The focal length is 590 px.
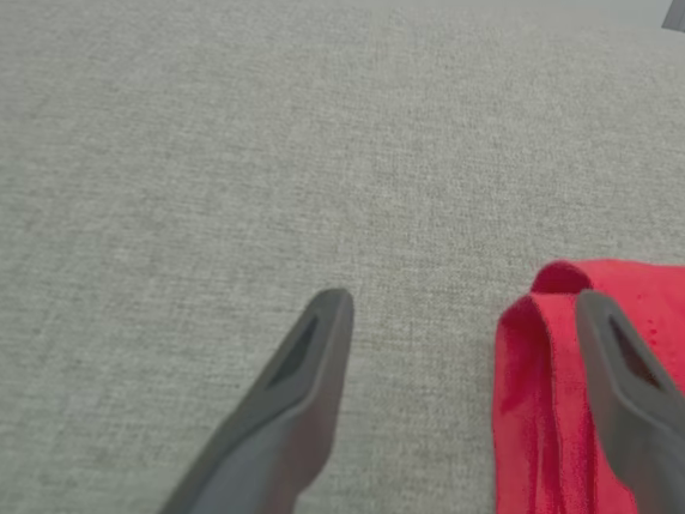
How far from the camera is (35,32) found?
255 mm

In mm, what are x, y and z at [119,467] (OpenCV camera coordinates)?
(-43, 42, 128)

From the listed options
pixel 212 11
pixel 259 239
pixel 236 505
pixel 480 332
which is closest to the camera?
pixel 236 505

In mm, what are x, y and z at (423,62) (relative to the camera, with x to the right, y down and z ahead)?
(35, -83, 254)

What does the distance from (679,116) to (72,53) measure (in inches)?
9.50

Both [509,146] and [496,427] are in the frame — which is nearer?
[496,427]

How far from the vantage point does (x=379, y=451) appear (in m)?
0.128

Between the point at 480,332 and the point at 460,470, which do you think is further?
the point at 480,332

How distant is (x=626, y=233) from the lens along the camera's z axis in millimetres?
176

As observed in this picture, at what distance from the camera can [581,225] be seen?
0.178 metres

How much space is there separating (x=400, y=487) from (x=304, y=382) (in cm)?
5.2

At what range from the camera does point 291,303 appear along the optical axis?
0.156m

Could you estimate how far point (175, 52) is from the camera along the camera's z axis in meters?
0.248

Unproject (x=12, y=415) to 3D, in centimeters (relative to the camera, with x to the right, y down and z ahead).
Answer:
(-6.6, 3.3, 13.6)

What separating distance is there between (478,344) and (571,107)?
13.5 centimetres

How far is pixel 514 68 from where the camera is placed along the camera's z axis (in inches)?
10.02

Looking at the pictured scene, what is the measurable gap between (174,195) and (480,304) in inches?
3.67

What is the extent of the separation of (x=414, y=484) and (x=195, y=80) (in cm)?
16.9

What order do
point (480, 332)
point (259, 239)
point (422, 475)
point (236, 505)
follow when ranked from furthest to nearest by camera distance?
point (259, 239), point (480, 332), point (422, 475), point (236, 505)

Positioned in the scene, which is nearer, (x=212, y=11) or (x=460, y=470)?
(x=460, y=470)

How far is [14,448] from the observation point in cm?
13.1

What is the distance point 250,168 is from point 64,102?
7.0 cm

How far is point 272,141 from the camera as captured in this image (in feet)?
0.669
